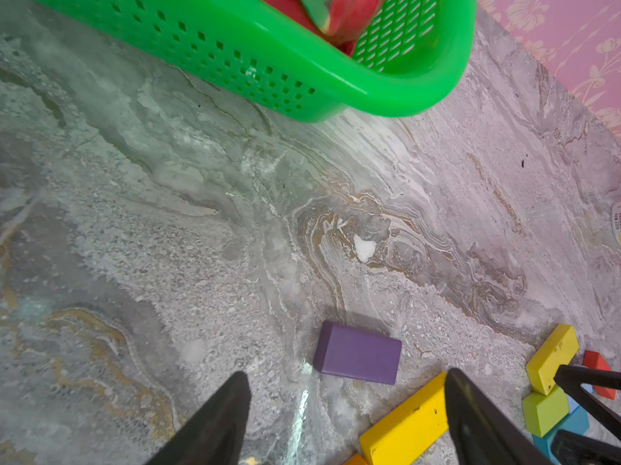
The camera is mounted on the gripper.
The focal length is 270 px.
Input: Relative to where the hand is now, is the green basket at 381,97 left or right? Use a full sentence.
Output: From the hand's current position, the green basket at 381,97 is to the right.
Input: gripper to the long yellow block at 406,429: go left or go right? Use a full sentence.
Output: Relative to my fingers, the long yellow block at 406,429 is on my right.
Input: To get my fingers lined up with the purple block at 357,353, which way and how far do I move sideways? [centimetres] Use a full sentence.
Output: The side offset from the fingertips to the purple block at 357,353 works out to 0.7 cm right.
Input: If the hand keeps moving straight where it points, how far until the fingertips are level with the purple block at 357,353? [centimetres] Use a full sentence.
Output: The forward offset of the purple block at 357,353 from the gripper's fingertips along the tool axis is 6.3 cm.
